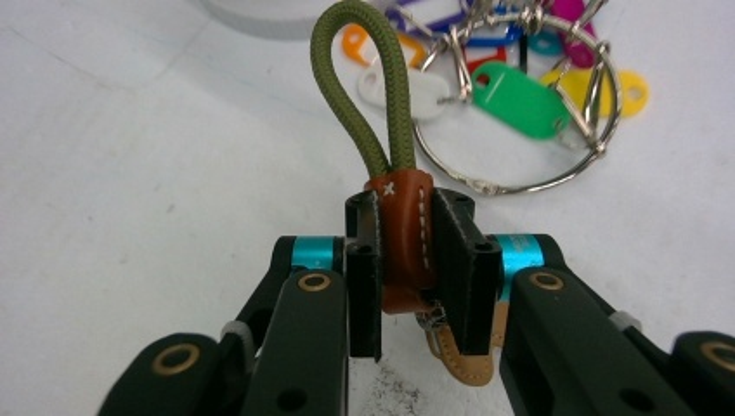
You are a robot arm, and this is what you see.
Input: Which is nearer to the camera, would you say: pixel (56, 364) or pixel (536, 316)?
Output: Pixel (536, 316).
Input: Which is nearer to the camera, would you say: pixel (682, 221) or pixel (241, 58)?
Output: Pixel (682, 221).
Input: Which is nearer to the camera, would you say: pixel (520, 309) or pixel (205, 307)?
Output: Pixel (520, 309).
